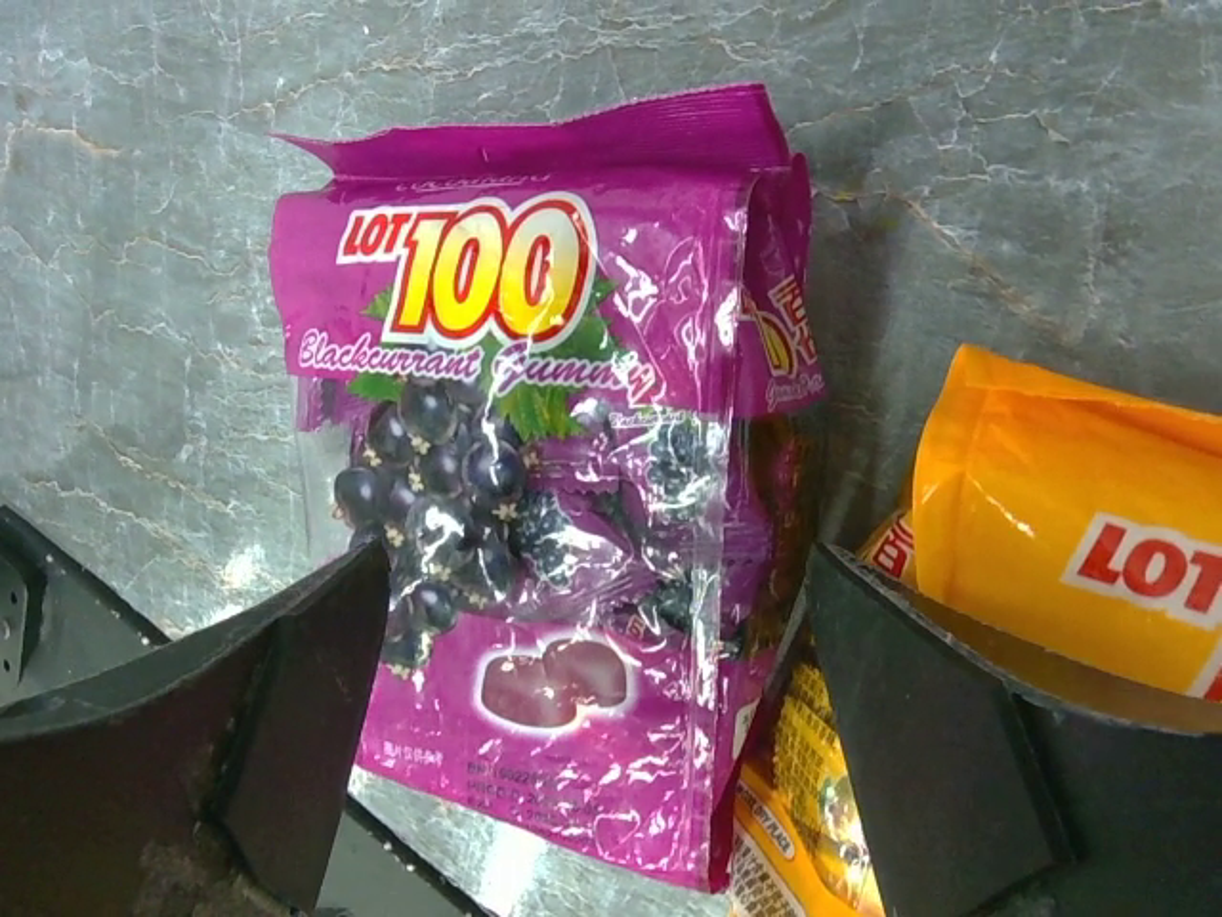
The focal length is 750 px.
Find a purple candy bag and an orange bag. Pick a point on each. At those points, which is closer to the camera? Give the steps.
Purple candy bag: pixel (545, 319), depth ~ 14.9 cm
Orange bag: pixel (1066, 495), depth ~ 10.8 cm
Compare the depths: 10.8 < 14.9
Closer to the camera: orange bag
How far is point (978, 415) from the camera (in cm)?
12.0
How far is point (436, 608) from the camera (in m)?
0.170
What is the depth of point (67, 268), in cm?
31.4
